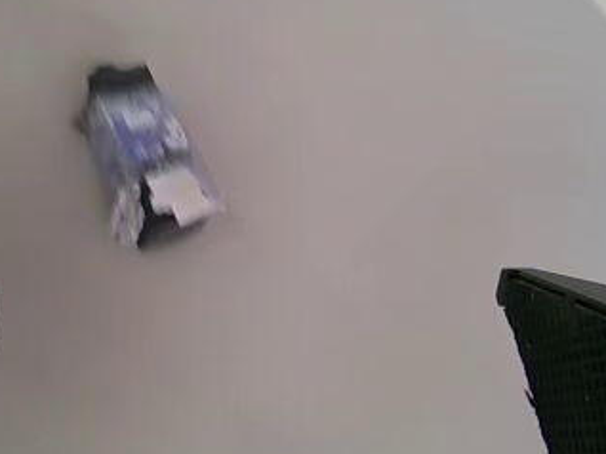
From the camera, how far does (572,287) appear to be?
3.72 inches

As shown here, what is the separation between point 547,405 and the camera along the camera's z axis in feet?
0.312

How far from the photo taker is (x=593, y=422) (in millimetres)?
85

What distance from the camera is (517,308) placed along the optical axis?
4.05 inches

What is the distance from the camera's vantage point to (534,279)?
100mm

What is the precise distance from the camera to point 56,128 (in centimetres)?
17.6
